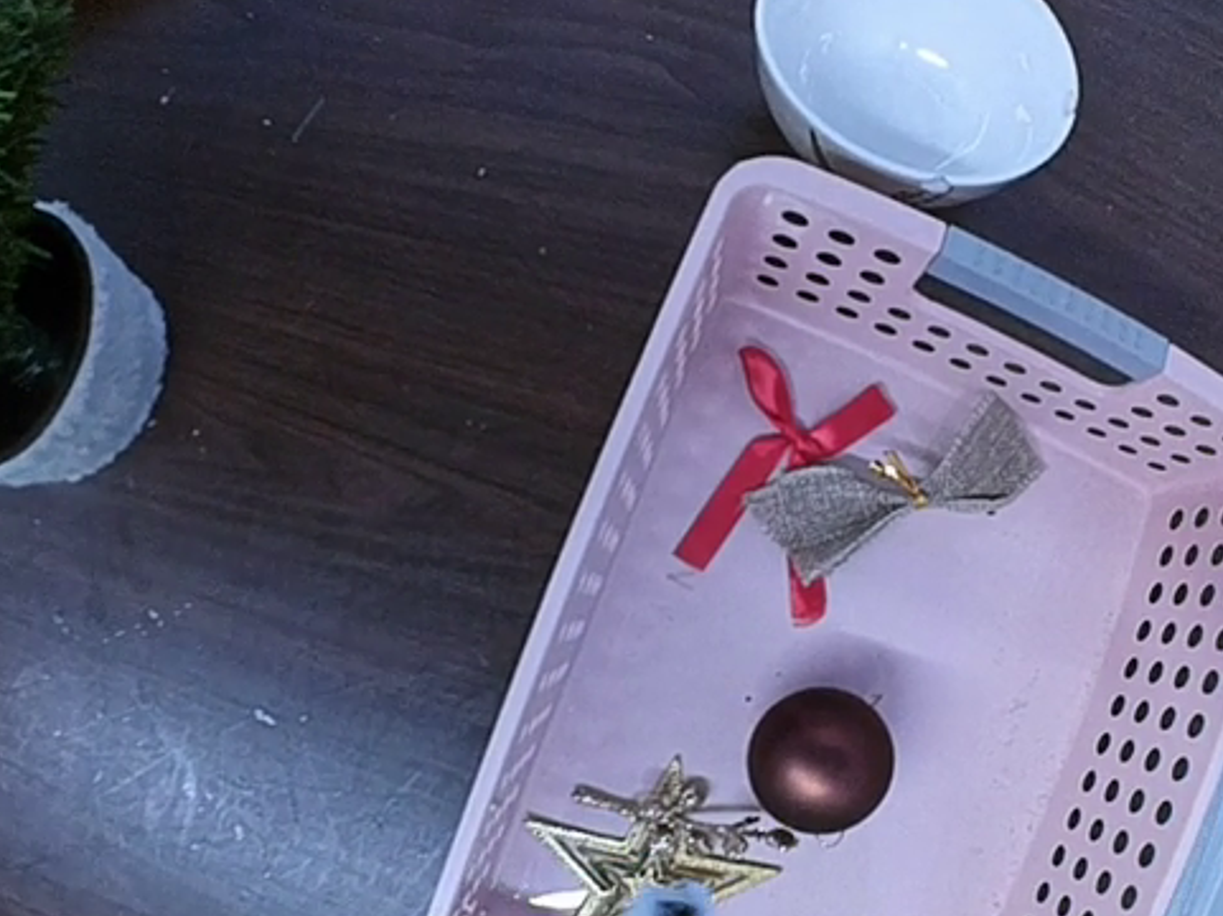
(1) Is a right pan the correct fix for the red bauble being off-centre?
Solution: Yes
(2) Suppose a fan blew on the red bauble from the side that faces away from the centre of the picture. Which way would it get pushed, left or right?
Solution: Left
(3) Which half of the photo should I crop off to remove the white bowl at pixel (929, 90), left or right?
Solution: Right
